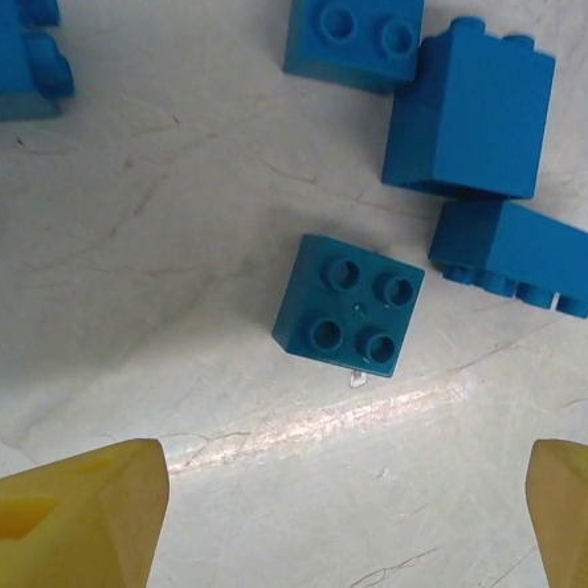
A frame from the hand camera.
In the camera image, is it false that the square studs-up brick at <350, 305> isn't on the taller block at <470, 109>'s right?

No

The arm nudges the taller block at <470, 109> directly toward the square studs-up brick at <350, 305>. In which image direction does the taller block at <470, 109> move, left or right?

Left

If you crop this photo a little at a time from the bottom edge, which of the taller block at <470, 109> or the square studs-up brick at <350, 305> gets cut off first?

The square studs-up brick

